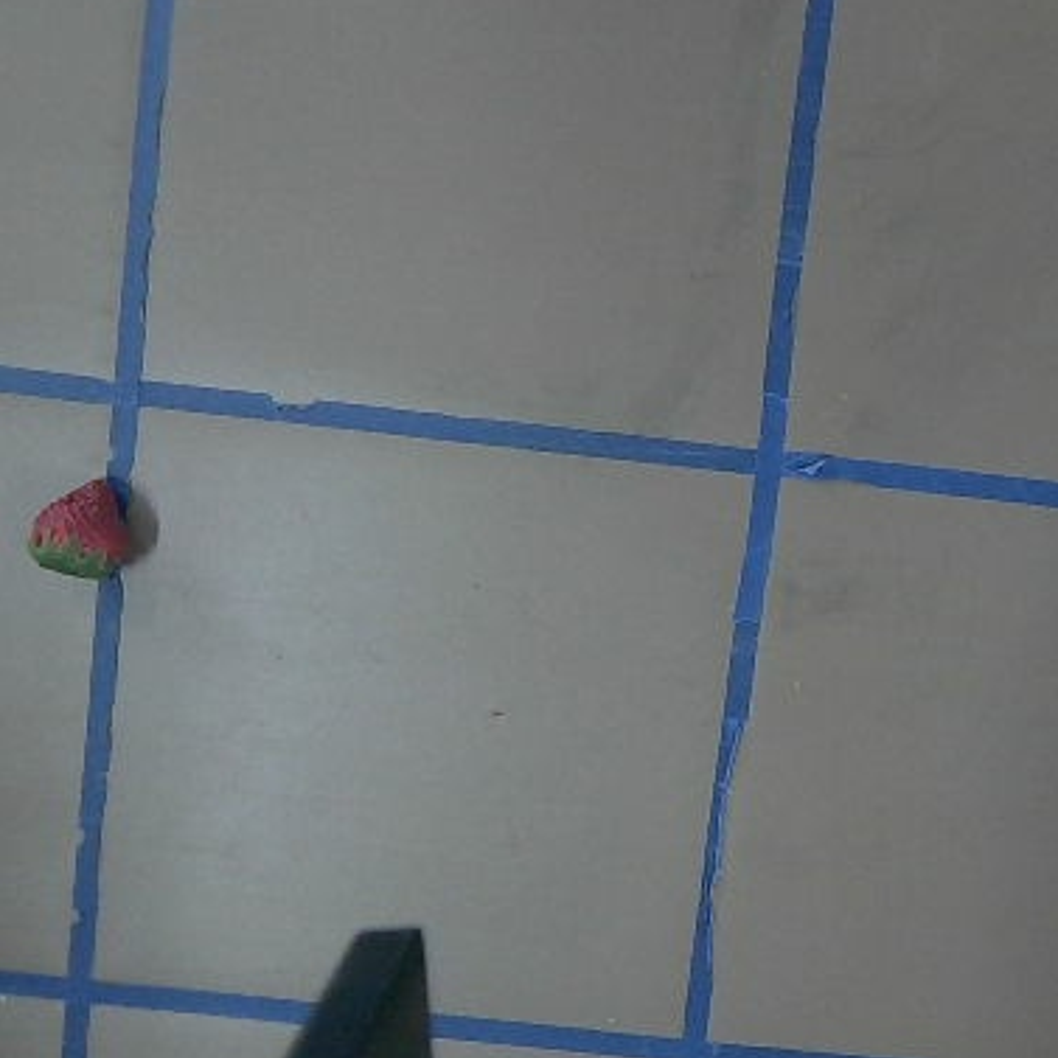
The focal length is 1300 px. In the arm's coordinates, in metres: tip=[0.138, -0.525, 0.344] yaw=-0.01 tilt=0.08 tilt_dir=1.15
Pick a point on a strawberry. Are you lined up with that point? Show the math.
Strawberry: at (79, 537)
Going straight down, the gripper lands at: (729, 610)
Gap right in the picture ≈ -0.233 m
Gap up in the picture ≈ 0.036 m
Picture right, in the arm's axes = (cos(yaw), sin(yaw)) = (cos(-0.01), sin(-0.01)) = (1.000, -0.010)
Picture up, in the arm's axes = (-sin(yaw), cos(yaw)) = (0.010, 1.000)
Move = gap right · picture right + gap up · picture up = -0.233 · (1.000, -0.010) + 0.036 · (0.010, 1.000) = (-0.233, 0.038) m
New position = tip + move = (0.138, -0.525) + (-0.233, 0.038) = (-0.095, -0.487) m
Distance to move = √((-0.233)² + 0.038²) = 0.236 m
Lined up (within 0.02 m)? 0.236 ≥ 0.02, so no
